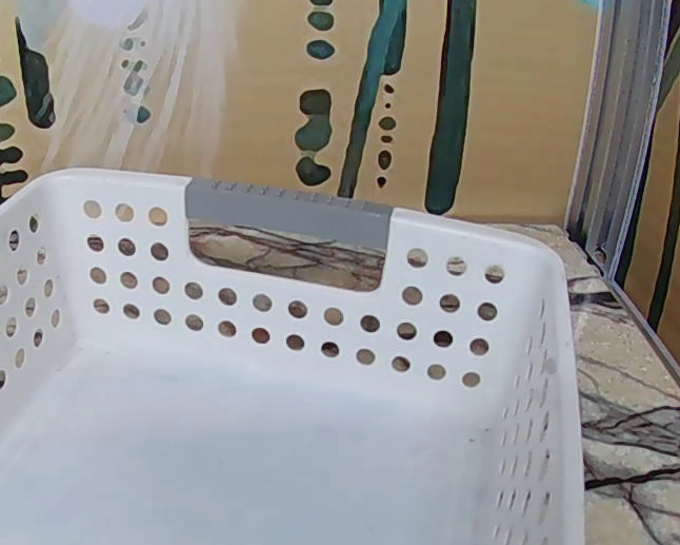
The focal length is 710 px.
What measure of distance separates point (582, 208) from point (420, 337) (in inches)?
10.87

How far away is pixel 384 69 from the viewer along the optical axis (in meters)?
0.43

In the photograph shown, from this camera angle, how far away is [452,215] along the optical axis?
0.49 meters

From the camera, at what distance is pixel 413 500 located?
0.788ft

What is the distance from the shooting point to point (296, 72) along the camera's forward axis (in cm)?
41.8

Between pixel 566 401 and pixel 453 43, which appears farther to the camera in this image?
pixel 453 43

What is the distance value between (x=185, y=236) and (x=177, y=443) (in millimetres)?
75

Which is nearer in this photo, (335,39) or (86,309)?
(86,309)

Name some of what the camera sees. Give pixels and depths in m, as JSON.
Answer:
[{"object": "white basket", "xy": [324, 322], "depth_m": 0.267}]

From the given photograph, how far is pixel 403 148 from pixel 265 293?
0.732 ft

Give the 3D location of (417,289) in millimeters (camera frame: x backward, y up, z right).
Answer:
(-259, -6, 28)

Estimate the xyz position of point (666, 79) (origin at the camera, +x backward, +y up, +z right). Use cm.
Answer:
(-41.4, 13.1, 22.2)

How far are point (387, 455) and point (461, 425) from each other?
0.04 meters

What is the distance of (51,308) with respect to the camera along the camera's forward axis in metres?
0.26

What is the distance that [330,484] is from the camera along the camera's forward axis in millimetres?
242

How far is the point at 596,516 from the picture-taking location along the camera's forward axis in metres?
0.25

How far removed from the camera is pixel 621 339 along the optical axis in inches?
13.98

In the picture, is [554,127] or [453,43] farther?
[554,127]
